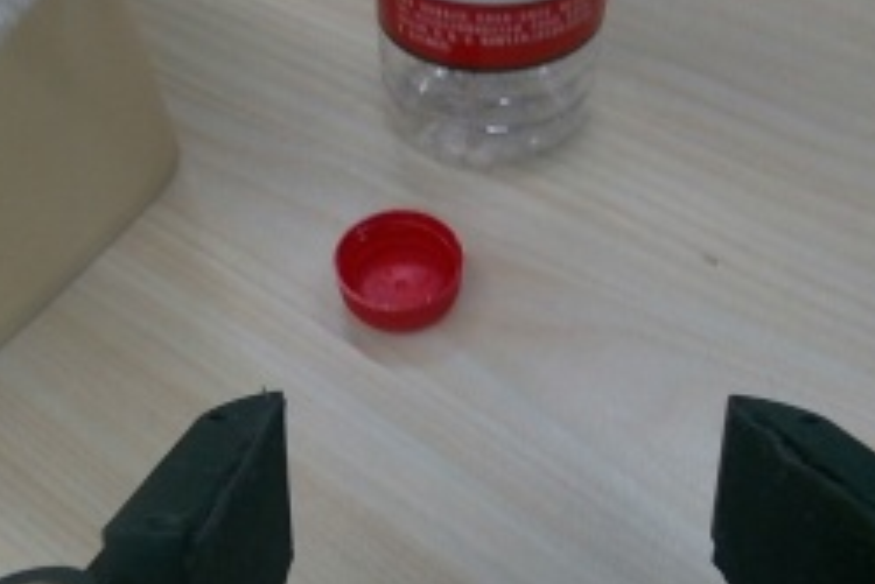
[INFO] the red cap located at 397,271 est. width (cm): 3.3
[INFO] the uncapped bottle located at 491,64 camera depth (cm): 18.9
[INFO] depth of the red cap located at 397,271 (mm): 204
